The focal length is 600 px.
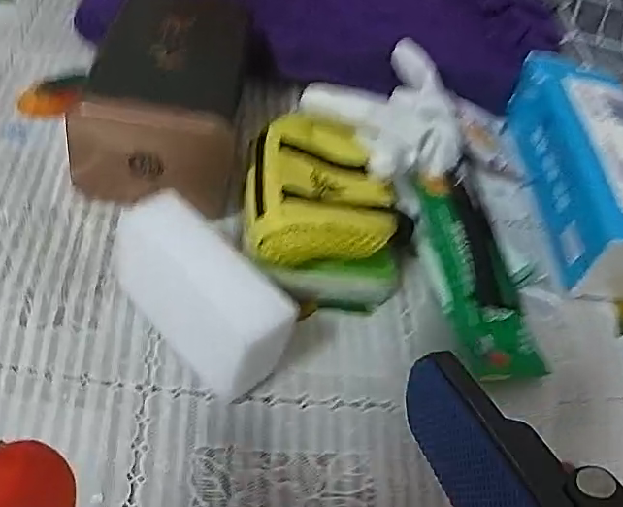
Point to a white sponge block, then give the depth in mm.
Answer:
[207, 300], 221 mm

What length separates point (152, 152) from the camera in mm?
272

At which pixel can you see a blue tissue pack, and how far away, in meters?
(598, 172), 0.319 meters

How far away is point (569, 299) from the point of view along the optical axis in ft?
1.09

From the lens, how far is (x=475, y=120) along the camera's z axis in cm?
38.8

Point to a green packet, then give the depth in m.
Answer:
(478, 279), 0.300 m

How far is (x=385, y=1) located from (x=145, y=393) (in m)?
0.39

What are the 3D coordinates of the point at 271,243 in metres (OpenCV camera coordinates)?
(-0.017, -0.004, 0.256)

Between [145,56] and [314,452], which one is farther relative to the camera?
[145,56]

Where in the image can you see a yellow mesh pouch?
(316, 203)

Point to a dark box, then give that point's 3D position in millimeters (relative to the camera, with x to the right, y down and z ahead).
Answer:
(161,104), at (-68, -69, 263)

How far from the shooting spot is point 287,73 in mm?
371

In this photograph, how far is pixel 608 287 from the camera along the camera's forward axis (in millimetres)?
332

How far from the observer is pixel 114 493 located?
217 mm

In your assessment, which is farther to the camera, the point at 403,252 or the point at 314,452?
the point at 403,252

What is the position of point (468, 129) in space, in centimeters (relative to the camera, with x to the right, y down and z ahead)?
(10.3, -7.6, 37.1)

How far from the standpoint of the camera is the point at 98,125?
0.26 metres

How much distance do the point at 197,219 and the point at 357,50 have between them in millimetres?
191

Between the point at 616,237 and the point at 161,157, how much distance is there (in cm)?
24.3

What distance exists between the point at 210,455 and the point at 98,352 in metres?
0.07

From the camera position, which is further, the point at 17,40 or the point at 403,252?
the point at 17,40

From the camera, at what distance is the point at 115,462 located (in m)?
0.22
